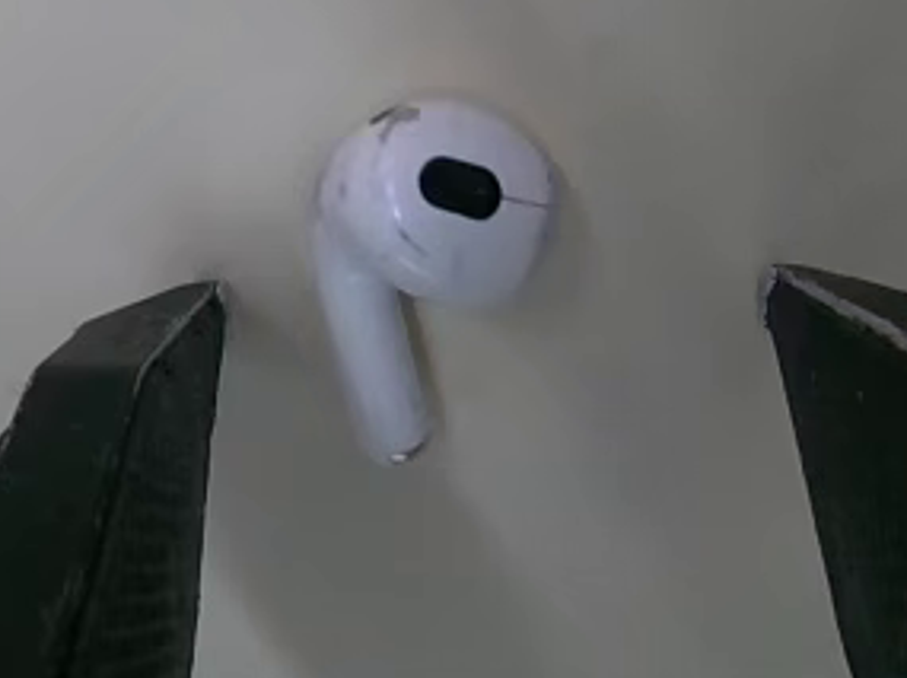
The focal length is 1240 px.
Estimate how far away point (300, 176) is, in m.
0.10
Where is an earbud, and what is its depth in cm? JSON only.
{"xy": [434, 195], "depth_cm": 9.2}
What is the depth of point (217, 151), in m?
0.10
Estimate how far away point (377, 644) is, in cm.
11.2
